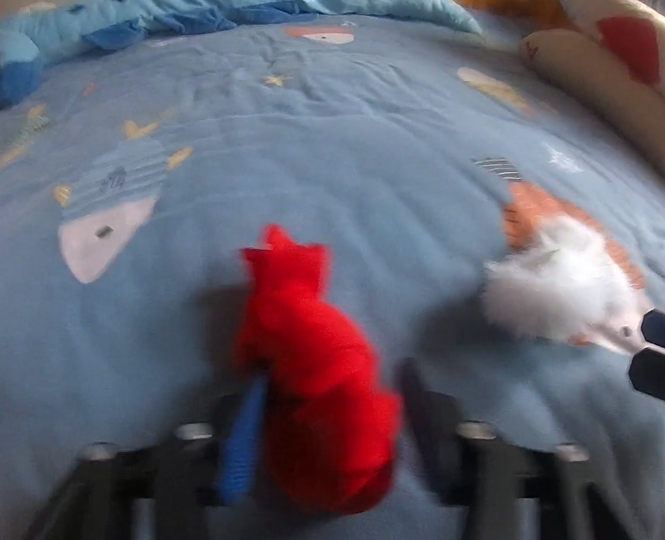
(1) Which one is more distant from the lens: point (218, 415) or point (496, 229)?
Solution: point (496, 229)
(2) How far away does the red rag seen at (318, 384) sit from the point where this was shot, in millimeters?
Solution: 93 millimeters
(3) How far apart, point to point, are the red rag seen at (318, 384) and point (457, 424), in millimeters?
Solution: 41 millimeters
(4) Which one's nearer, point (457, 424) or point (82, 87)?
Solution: point (457, 424)
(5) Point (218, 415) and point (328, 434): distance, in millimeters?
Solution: 31 millimeters
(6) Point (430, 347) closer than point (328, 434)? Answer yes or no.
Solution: no
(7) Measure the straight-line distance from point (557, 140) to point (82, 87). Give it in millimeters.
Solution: 734 millimeters
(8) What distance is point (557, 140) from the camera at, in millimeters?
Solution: 323 millimeters
